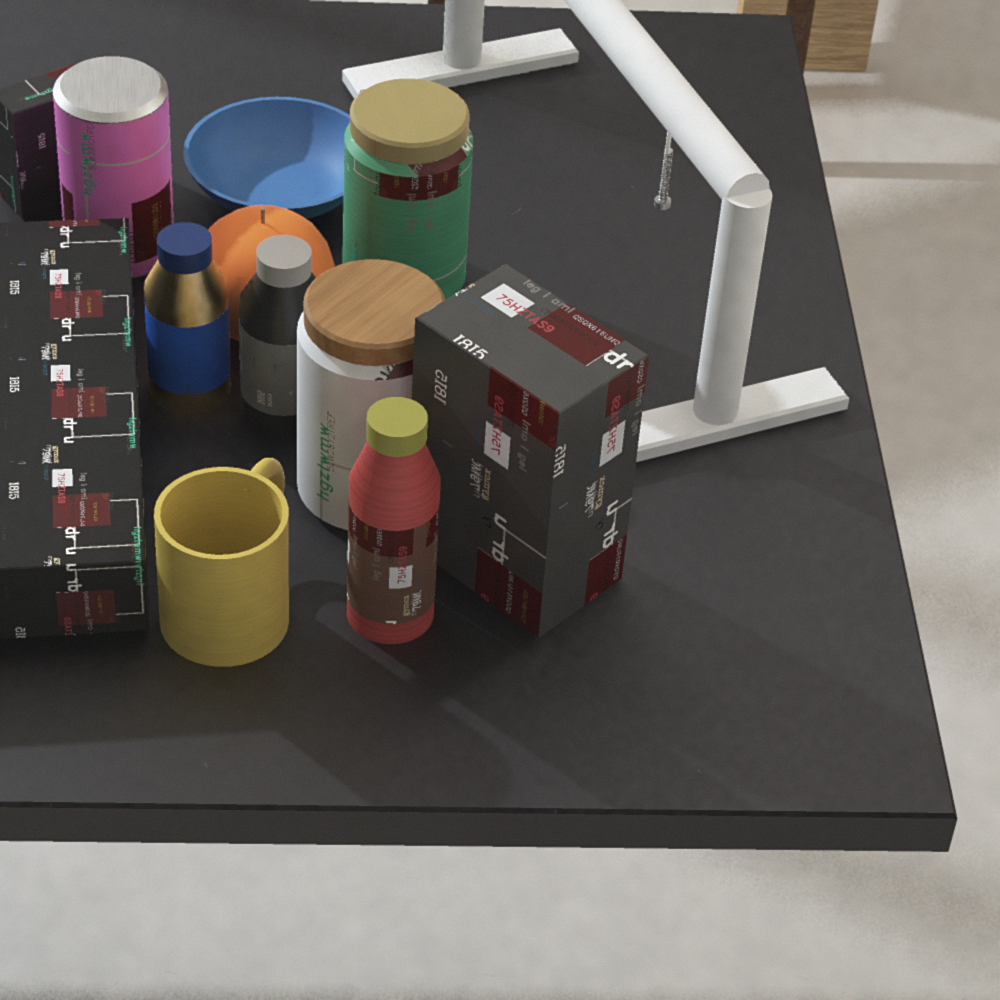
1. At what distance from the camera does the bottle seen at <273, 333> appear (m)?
Approx. 1.39 metres
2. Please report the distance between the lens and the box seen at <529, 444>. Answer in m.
Approx. 1.26 metres
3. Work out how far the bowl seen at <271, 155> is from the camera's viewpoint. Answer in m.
Approx. 1.63 metres
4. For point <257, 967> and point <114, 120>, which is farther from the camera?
Point <257, 967>
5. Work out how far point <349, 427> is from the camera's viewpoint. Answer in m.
Approx. 1.33 metres
